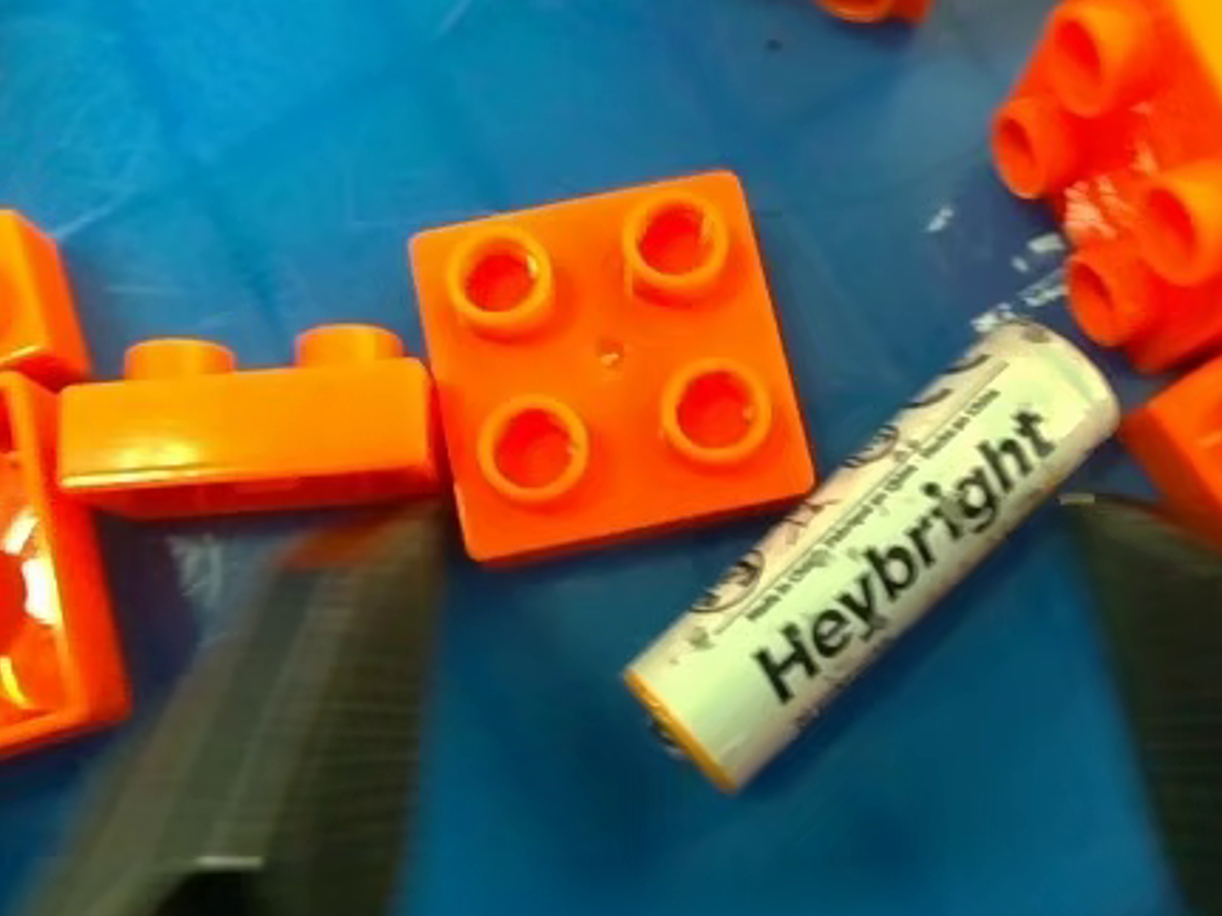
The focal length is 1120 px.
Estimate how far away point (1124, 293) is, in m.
0.101
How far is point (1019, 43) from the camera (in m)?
0.118
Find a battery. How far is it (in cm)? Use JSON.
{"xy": [920, 506], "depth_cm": 9.7}
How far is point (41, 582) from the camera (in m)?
0.094
